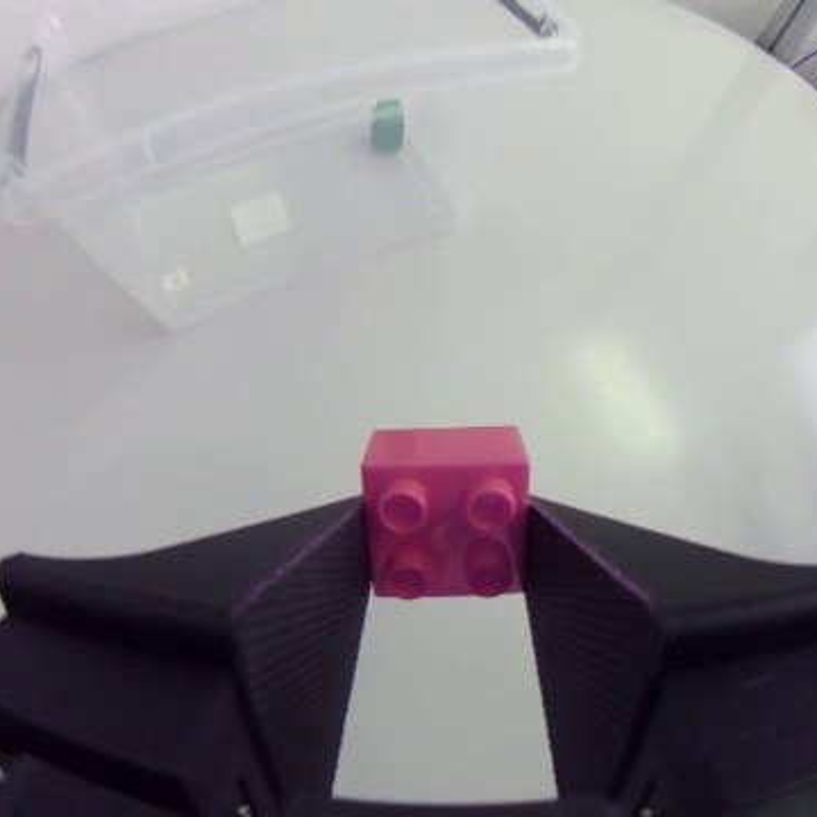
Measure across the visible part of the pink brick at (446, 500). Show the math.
Physical size ~ 3.3 cm
Edge pixels: (444, 430), (449, 595)
Apparent size = sqrt((449 - 444)**2 + (595 - 430)**2) = 165 px
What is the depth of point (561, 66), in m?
0.214
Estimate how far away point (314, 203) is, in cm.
36.3
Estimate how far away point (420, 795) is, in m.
0.222
